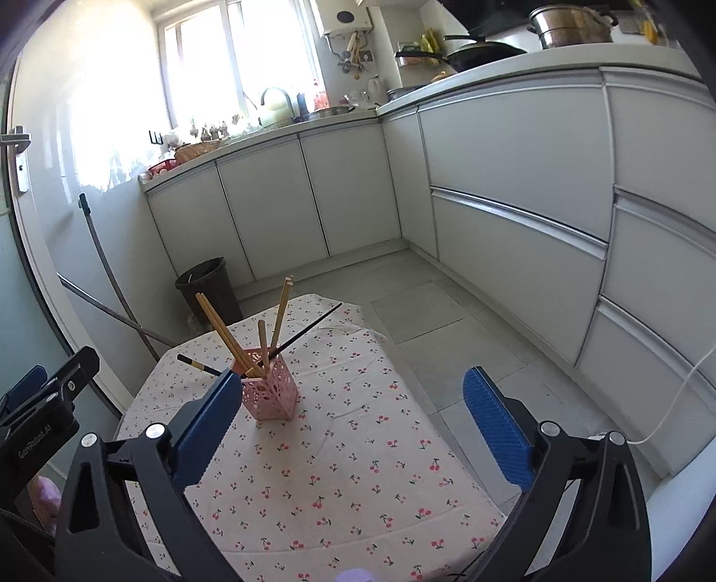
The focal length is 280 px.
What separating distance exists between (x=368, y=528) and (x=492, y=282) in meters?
0.77

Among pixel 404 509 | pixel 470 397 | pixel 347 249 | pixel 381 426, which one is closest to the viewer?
pixel 470 397

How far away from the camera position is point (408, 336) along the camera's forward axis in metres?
0.90

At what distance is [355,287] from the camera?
1.28 metres

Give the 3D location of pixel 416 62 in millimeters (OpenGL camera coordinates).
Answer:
(360, 1340, -1126)

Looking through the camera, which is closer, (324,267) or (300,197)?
(300,197)

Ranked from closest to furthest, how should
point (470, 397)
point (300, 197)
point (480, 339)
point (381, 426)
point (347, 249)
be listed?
point (470, 397) < point (381, 426) < point (480, 339) < point (300, 197) < point (347, 249)

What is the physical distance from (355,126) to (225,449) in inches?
51.90

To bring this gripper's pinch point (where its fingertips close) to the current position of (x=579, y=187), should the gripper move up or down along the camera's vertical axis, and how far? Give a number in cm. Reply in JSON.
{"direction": "up", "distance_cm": 24.5}

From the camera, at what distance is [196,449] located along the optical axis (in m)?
0.07

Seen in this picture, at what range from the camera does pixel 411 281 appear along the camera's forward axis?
1.22 metres

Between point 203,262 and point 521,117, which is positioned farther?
point 203,262

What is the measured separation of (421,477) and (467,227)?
76.9 cm

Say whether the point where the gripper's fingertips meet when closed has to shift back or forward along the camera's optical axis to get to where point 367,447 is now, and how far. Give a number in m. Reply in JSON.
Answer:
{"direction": "forward", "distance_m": 0.201}

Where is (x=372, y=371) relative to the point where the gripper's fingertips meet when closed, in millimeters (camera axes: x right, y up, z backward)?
(32, -91, -326)

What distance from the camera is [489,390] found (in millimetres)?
89

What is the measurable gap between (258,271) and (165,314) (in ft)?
1.71

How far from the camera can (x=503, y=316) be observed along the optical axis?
0.84 m

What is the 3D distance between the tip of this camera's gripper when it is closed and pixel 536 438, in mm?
87

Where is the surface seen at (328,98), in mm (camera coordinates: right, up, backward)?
(-164, 1281, -1456)

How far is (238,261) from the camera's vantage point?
128.7cm

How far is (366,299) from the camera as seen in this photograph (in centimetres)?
117.0

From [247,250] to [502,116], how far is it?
1.20m

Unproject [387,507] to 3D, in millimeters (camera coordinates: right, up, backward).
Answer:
(39, -246, -249)

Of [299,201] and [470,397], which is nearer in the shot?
[470,397]

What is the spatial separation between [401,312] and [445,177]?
51.9 cm

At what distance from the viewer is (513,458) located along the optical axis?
64mm
